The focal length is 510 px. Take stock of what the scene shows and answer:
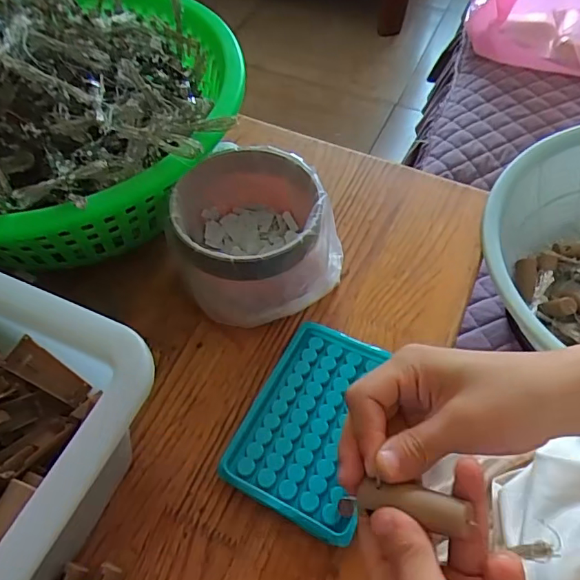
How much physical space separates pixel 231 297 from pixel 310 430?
0.366 feet

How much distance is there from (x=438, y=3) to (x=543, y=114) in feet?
4.400

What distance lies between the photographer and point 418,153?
2.442 feet

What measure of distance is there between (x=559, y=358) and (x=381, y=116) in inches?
50.91

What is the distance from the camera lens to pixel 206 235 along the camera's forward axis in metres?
0.444

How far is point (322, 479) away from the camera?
1.099 feet

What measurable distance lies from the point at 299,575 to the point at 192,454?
10.5cm

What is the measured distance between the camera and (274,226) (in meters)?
0.451

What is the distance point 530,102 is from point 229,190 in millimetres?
496

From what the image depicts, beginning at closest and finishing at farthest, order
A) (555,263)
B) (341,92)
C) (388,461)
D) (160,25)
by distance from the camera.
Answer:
(388,461), (160,25), (555,263), (341,92)

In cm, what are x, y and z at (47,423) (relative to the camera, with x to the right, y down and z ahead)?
(-13.9, 7.6, 29.5)

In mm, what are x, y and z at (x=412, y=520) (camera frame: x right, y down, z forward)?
(54, 101, 226)

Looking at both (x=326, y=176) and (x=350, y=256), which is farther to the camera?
(x=326, y=176)

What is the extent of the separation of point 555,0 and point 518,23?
0.053 metres

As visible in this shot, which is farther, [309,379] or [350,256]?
[350,256]

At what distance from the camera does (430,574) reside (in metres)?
0.211

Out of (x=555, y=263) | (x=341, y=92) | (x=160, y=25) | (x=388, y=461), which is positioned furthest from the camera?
(x=341, y=92)

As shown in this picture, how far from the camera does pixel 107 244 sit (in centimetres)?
40.4

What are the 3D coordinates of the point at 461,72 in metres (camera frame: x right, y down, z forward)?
(0.270, -0.341, 0.807)

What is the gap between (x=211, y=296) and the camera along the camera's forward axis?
0.388 metres

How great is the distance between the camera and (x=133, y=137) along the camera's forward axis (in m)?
0.360

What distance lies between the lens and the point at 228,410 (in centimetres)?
37.8

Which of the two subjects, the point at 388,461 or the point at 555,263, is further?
the point at 555,263
